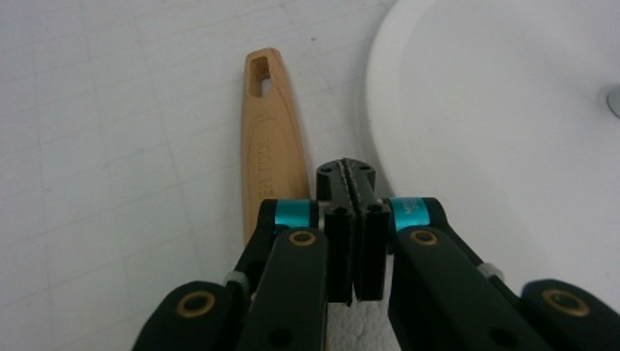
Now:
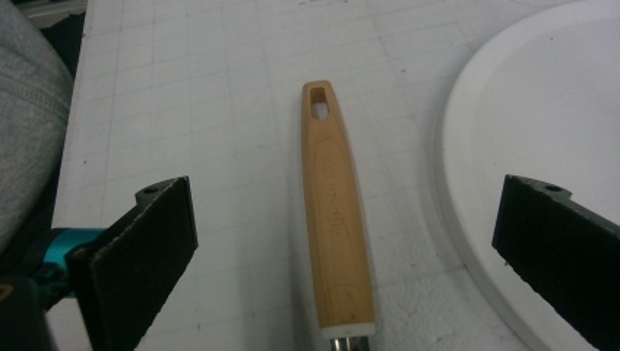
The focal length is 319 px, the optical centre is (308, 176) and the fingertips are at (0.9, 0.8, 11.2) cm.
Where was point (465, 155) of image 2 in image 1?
[395, 124]
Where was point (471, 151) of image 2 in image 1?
[401, 119]
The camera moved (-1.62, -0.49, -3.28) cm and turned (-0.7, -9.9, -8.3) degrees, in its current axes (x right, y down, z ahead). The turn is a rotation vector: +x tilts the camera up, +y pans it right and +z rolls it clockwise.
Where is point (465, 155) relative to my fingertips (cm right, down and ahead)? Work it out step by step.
In image 1: (395, 124)
Lens distortion: small
Without the rotation = (395, 124) rotated by (0.7, 9.9, 8.3) degrees = (465, 135)
Shift in y = 135 − 155 = -20 px
Pixels from centre = 135 − 176 = -41 px
Depth = (focal length × move down − pixels from centre × move ahead) ÷ shift = (319 × (-0.49) − (-41) × (-3.28)) ÷ (-20) = (-156.31 − 134.48) ÷ (-20) = -290.79 ÷ (-20) = 14.5 cm
Right of the camera = (x − centre x) × depth ÷ focal length = (465 − 308) × 14.5 ÷ 319 = 7.1 cm
Down from the camera = (y − centre y) × depth ÷ focal length = (155 − 176) × 14.5 ÷ 319 = -1.0 cm
From the fingertips = (right, down, depth) − fingertips = (7.1, -1.0, 14.5) − (0.9, 0.8, 11.2) = (6.2, -1.8, 3.3) cm
Between the fingers? no
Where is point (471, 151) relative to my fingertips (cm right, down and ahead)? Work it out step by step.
In image 1: (401, 119)
Lens distortion: small
Without the rotation = (401, 119) rotated by (0.7, 9.9, 8.3) degrees = (473, 130)
Shift in y = 130 − 151 = -21 px
Pixels from centre = 130 − 176 = -46 px
Depth = (focal length × move down − pixels from centre × move ahead) ÷ shift = (319 × (-0.49) − (-46) × (-3.28)) ÷ (-21) = (-156.31 − 150.88) ÷ (-21) = -307.19 ÷ (-21) = 14.6 cm
Right of the camera = (x − centre x) × depth ÷ focal length = (471 − 308) × 14.6 ÷ 319 = 7.5 cm
Down from the camera = (y − centre y) × depth ÷ focal length = (151 − 176) × 14.6 ÷ 319 = -1.1 cm
From the fingertips = (right, down, depth) − fingertips = (7.5, -1.1, 14.6) − (0.9, 0.8, 11.2) = (6.6, -1.9, 3.4) cm
Between the fingers? no
